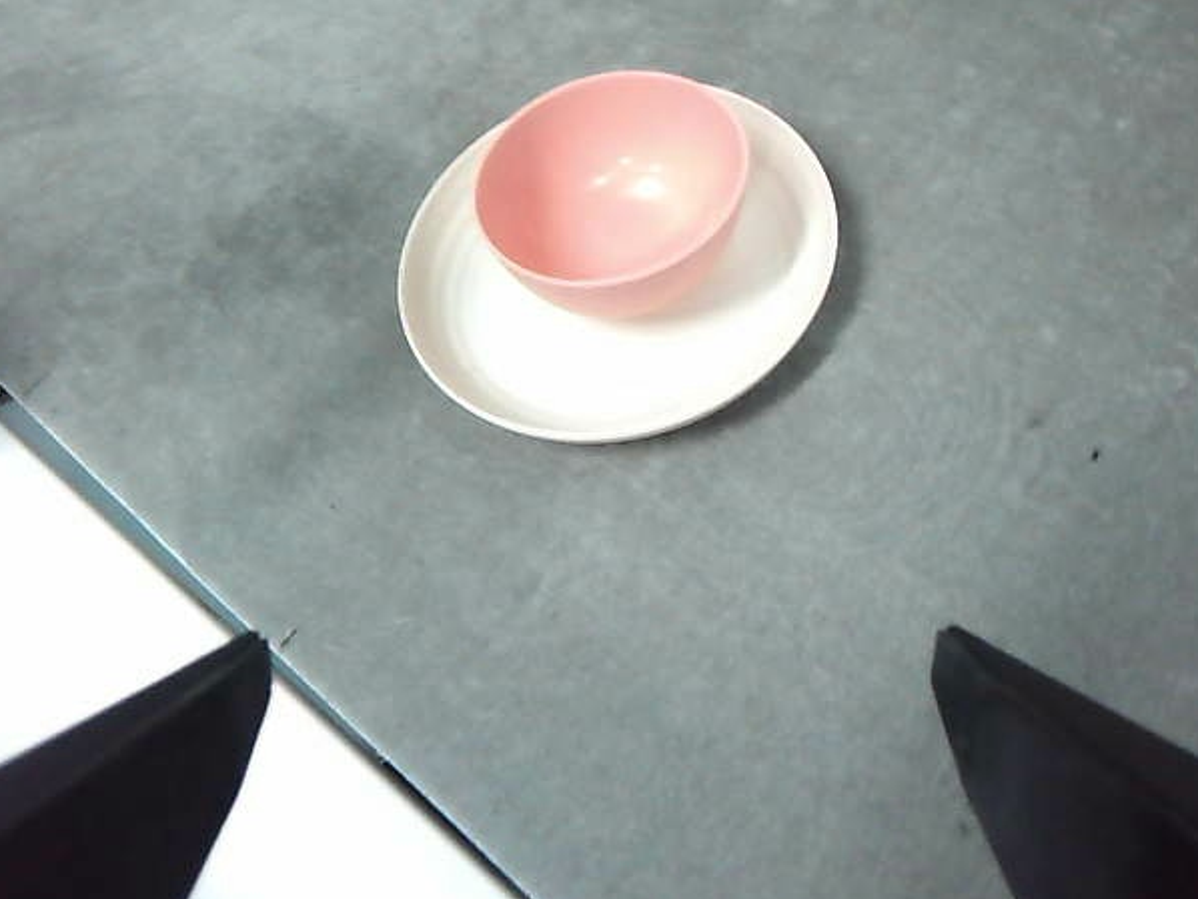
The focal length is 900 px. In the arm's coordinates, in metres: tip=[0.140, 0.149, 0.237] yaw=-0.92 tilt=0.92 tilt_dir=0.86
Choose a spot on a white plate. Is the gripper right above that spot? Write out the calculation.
White plate: pixel (585, 375)
Spot straight below the gripper: (771, 844)
Error right in the picture ≈ -0.063 m
Error up in the picture ≈ 0.191 m
Picture right, in the arm's axes = (cos(yaw), sin(yaw)) = (cos(-0.92), sin(-0.92)) = (0.606, -0.796)
Picture up, in the arm's axes = (-sin(yaw), cos(yaw)) = (0.796, 0.606)
Move = error right × picture right + error up × picture up = -0.063 × (0.606, -0.796) + 0.191 × (0.796, 0.606) = (0.114, 0.166) m
Target = tip + move = (0.140, 0.149) + (0.114, 0.166) = (0.254, 0.315) m
Distance to move = √(0.114² + 0.166²) = 0.201 m
Lined up (within 0.02 m)? 0.201 ≥ 0.02, so no
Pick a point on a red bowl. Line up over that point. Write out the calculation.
Red bowl: pixel (616, 189)
Spot straight below the gripper: (771, 844)
Error right in the picture ≈ -0.045 m
Error up in the picture ≈ 0.289 m
Picture right, in the arm's axes = (cos(yaw), sin(yaw)) = (cos(-0.92), sin(-0.92)) = (0.606, -0.796)
Picture up, in the arm's axes = (-sin(yaw), cos(yaw)) = (0.796, 0.606)
Move = error right × picture right + error up × picture up = -0.045 × (0.606, -0.796) + 0.289 × (0.796, 0.606) = (0.203, 0.211) m
Target = tip + move = (0.140, 0.149) + (0.203, 0.211) = (0.343, 0.360) m
Distance to move = √(0.203² + 0.211²) = 0.293 m
Lined up before the move (within 0.02 m)? 0.293 ≥ 0.02, so no
